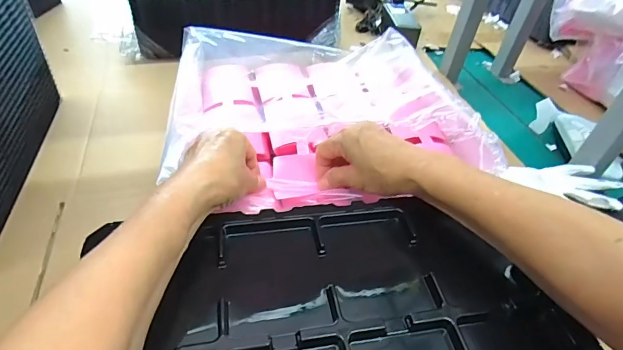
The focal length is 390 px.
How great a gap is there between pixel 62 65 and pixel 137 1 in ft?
0.54

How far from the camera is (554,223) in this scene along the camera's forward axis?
0.850 feet

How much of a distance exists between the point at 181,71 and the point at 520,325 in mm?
439

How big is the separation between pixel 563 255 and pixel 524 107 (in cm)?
55.0

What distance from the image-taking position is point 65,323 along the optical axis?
19.3 cm

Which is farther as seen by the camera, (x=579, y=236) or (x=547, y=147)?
(x=547, y=147)

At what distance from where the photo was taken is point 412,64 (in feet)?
1.82

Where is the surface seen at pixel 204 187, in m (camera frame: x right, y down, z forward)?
(-0.081, 0.010, 0.296)

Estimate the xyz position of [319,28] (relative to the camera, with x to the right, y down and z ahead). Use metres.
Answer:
(0.014, -0.276, 0.742)

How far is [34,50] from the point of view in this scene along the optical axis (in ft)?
1.69

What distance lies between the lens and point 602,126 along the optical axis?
483 mm

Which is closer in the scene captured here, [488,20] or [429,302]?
[429,302]

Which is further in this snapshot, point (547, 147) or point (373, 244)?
point (547, 147)

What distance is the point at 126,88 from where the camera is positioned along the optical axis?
0.64 m

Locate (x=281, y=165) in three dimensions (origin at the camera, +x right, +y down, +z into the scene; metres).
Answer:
(-0.034, -0.011, 0.451)

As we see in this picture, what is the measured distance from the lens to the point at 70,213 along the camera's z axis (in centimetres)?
44.4

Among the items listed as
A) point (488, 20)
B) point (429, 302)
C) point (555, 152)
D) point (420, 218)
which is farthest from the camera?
point (488, 20)

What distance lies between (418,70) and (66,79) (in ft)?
1.77

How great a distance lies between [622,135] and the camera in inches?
18.27

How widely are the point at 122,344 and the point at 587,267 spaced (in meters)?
0.28

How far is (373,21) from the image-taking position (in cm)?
86.5

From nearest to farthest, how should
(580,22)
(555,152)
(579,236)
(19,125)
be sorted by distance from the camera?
(579,236)
(19,125)
(555,152)
(580,22)

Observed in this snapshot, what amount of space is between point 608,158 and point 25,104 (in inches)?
28.48
